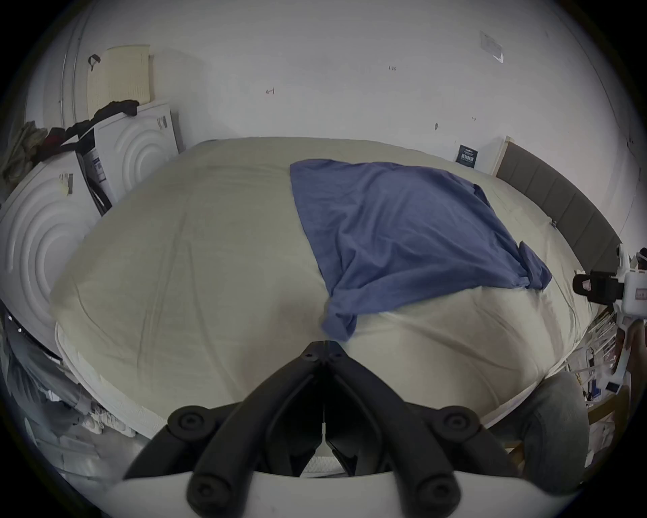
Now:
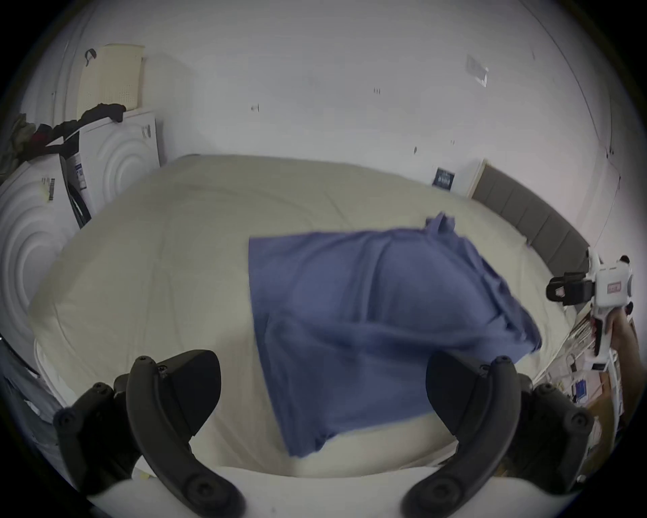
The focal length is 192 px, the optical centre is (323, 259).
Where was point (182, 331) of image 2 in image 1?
[200, 295]
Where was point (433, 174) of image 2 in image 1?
[456, 151]
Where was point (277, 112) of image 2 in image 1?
[292, 94]
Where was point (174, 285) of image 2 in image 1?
[194, 253]
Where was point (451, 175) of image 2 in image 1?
[474, 152]
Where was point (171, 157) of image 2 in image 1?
[189, 144]
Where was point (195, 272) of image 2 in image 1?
[216, 240]
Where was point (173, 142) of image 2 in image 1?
[191, 131]
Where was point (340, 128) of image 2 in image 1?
[358, 106]
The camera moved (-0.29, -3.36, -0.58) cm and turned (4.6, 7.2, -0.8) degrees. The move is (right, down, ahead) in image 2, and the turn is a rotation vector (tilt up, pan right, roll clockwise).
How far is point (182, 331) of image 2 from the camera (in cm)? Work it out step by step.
In image 1: (200, 295)
Lens distortion: too large to triangulate
Estimated depth ≈ 19.7 cm
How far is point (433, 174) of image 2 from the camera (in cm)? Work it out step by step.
In image 1: (456, 151)
Lens distortion: too large to triangulate
Estimated depth ≈ 111.1 cm
